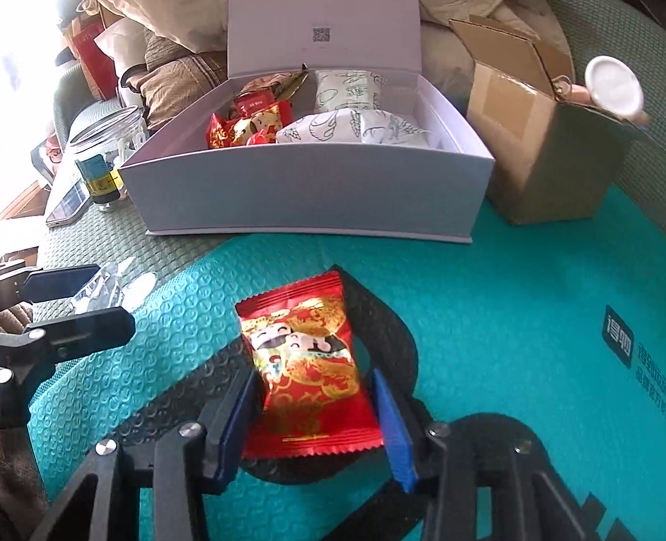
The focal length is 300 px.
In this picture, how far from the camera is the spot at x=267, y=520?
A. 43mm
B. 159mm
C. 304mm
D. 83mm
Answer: D.
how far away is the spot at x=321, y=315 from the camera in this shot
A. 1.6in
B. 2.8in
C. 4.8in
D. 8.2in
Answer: C.
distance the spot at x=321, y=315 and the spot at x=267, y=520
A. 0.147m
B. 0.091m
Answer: B.
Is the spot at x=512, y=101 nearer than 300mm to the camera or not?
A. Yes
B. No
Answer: A.
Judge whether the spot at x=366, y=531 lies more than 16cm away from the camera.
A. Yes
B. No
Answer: B.
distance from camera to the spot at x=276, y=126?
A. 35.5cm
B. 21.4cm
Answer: B.
